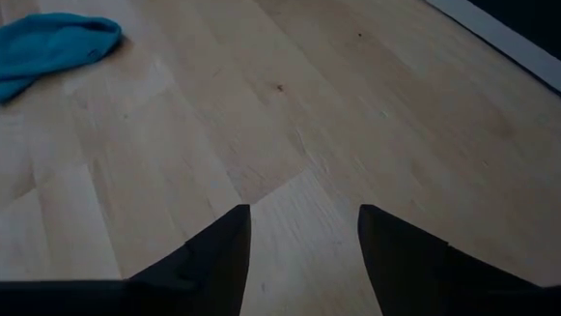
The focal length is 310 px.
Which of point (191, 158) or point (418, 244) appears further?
point (191, 158)

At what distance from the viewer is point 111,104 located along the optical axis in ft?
0.837

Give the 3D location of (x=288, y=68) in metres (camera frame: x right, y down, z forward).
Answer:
(0.005, -0.065, 0.229)

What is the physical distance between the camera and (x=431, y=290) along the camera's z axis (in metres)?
0.064

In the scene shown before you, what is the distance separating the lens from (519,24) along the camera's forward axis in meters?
0.183

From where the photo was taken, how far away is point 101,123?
0.248 m

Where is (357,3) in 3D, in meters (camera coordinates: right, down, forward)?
(0.059, -0.117, 0.241)

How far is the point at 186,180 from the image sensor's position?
207 mm

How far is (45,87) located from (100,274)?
197mm

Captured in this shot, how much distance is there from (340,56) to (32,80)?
0.907 ft

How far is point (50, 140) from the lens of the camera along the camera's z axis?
25.4cm

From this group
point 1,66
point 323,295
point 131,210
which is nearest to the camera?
point 323,295

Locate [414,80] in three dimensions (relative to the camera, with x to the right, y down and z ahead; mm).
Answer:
(85, -49, 200)

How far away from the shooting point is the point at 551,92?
177mm

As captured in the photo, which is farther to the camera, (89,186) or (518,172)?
(89,186)

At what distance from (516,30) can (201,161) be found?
0.206 meters

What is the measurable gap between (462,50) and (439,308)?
7.50 inches

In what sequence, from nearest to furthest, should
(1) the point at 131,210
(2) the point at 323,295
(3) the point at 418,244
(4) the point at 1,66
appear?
(3) the point at 418,244, (2) the point at 323,295, (1) the point at 131,210, (4) the point at 1,66

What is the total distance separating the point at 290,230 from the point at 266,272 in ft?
0.087

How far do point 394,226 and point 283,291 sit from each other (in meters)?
0.098

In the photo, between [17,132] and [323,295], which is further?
[17,132]

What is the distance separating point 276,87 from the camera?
223 millimetres

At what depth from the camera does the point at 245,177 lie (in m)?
0.198
